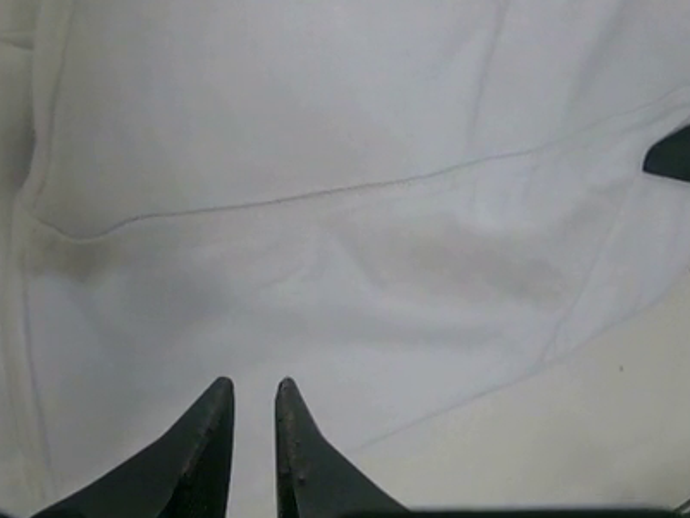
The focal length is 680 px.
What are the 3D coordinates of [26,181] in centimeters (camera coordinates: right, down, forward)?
(-7.9, -1.9, 16.3)

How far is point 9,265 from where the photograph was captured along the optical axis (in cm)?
16.7

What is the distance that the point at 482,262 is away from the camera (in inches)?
10.97

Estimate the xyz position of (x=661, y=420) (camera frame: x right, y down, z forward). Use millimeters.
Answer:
(219, 113, 481)

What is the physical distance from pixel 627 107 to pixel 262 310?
190 mm

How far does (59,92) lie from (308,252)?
92 mm

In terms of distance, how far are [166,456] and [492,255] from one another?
0.683ft

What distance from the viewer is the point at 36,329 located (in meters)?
0.177

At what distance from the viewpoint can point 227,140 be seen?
18.9cm

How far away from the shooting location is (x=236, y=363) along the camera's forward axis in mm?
220

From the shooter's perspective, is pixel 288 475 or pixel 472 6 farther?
pixel 472 6

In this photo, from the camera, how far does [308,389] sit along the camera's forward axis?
0.247 meters

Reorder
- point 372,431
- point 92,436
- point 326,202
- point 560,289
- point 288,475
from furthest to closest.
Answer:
point 560,289 > point 372,431 > point 326,202 > point 92,436 > point 288,475

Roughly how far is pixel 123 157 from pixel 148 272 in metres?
0.034

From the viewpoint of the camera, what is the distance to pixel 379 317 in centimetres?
25.2

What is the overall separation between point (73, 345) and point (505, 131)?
172 millimetres

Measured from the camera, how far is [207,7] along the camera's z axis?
17.2 cm

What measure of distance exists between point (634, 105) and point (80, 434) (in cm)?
26.3

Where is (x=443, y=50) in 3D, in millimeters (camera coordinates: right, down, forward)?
(31, -67, 227)

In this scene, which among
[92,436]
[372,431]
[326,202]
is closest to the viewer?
[92,436]

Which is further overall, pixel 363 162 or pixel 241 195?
pixel 363 162

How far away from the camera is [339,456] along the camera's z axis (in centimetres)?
9.8

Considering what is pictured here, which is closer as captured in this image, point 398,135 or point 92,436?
point 92,436
